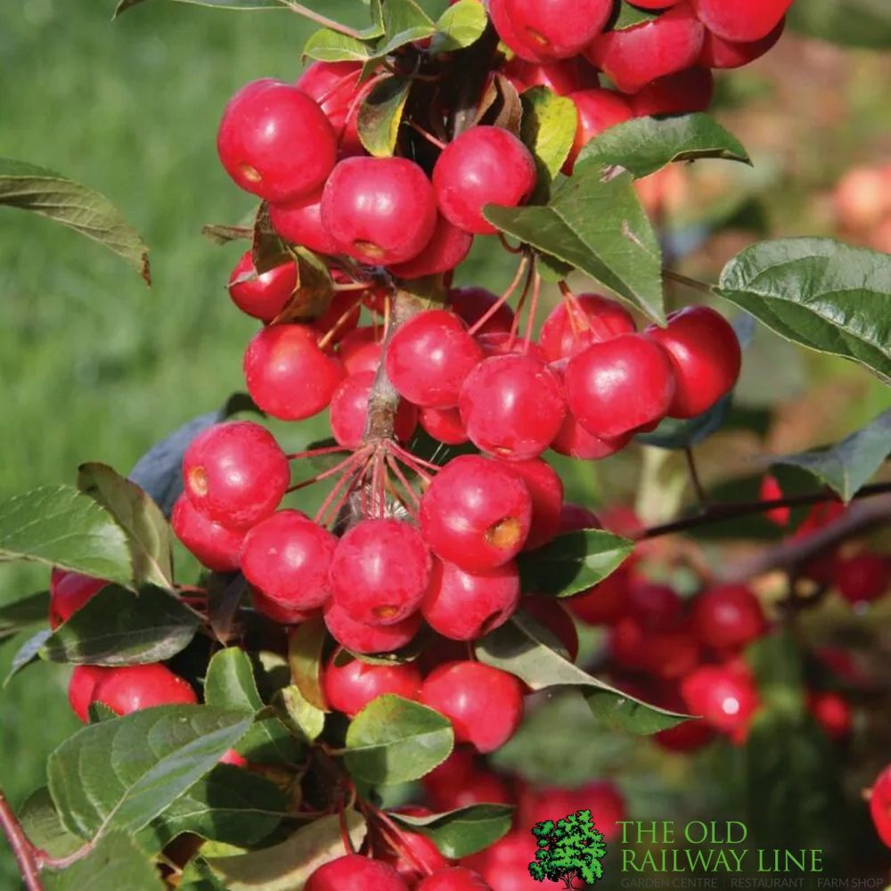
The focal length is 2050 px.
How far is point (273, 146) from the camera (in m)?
0.398
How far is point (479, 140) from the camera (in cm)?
39.5
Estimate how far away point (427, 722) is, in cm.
42.2
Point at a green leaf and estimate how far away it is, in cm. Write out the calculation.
Pixel: (559, 672)
Edge pixels: (488, 634), (674, 725)
Size in the image = √((674 - 488)² + (725 - 634)²) = 207 px
True size ≈ 4.4 cm
Distance = focal length × true size / size in the image = 2050 × 4.4 / 207 = 43.6 cm
